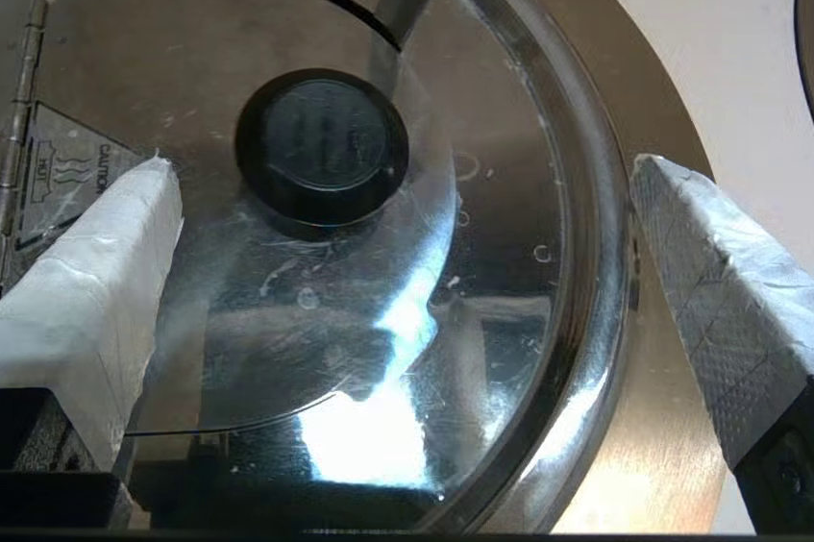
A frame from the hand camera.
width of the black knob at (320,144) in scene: 4.5 centimetres
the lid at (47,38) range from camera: 19.1 centimetres
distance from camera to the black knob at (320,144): 16.2 centimetres
